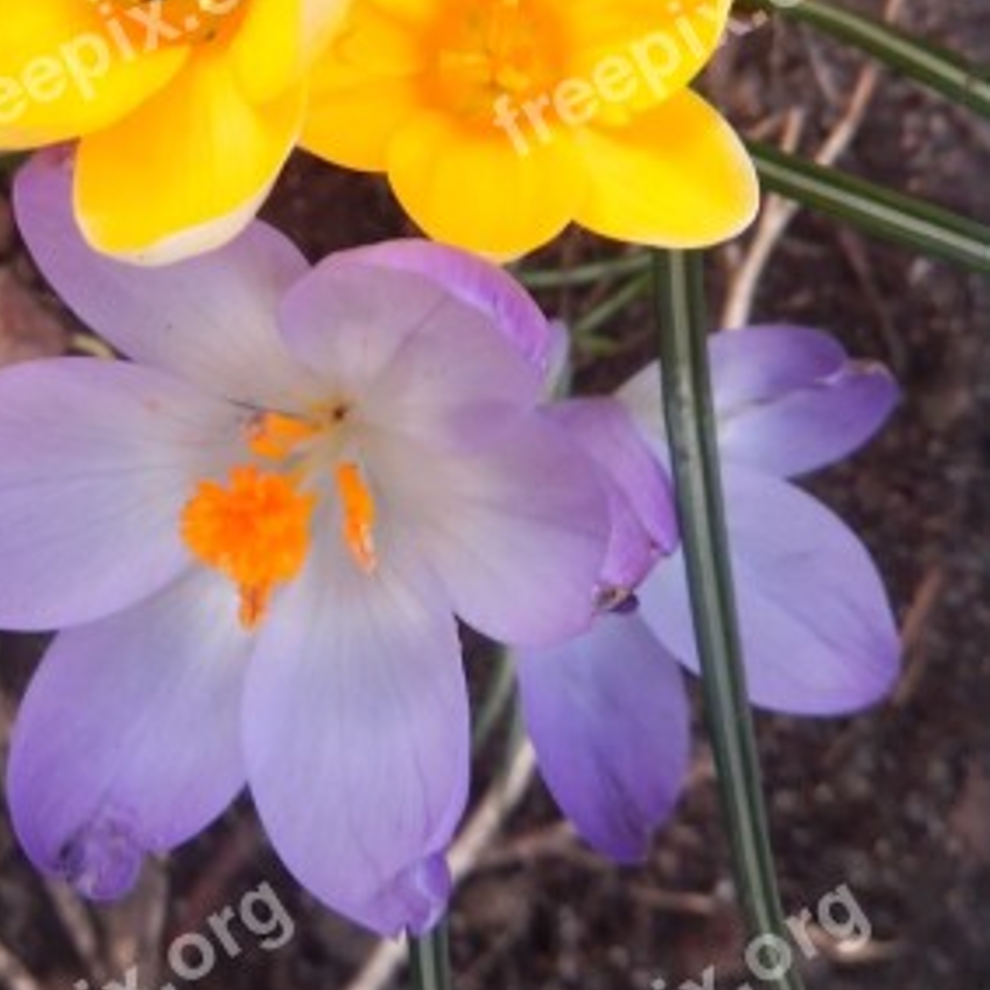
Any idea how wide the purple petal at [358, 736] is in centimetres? 1.6cm
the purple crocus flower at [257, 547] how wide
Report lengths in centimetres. 5.5cm
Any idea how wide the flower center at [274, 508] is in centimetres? 1.3cm
